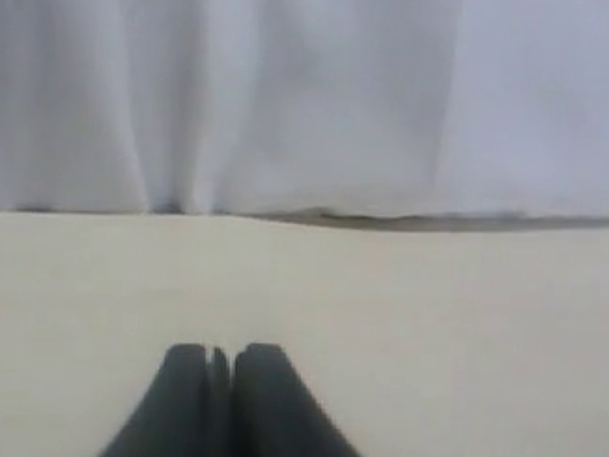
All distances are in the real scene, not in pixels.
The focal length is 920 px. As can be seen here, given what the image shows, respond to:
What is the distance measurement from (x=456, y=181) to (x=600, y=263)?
11.6cm

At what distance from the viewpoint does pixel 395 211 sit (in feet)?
2.30

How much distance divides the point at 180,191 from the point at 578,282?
0.29 m

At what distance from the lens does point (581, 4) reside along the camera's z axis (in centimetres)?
65.8

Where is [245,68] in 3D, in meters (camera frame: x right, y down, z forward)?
(-0.041, -0.112, 0.638)

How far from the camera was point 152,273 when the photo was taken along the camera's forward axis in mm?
606

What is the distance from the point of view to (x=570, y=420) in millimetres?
504

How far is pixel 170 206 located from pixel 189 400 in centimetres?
59.5

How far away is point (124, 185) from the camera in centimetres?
66.8

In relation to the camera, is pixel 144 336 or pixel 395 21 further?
pixel 395 21

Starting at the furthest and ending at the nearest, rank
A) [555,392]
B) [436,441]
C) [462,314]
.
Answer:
[462,314] → [555,392] → [436,441]

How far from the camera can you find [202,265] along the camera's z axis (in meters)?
0.62

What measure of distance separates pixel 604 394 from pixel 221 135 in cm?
30.3

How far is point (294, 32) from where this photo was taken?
632mm

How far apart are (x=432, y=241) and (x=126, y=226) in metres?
0.23

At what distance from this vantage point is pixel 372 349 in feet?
1.80

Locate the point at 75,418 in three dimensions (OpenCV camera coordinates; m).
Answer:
(-0.117, 0.097, 0.465)

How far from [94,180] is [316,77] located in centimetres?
17.8

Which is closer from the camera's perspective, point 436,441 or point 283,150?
point 436,441

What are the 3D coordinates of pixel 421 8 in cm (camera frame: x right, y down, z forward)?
(8.0, -15.2, 64.0)

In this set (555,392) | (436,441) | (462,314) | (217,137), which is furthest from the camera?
(217,137)

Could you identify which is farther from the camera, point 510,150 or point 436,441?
point 510,150

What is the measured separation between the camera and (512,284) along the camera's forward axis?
2.093ft
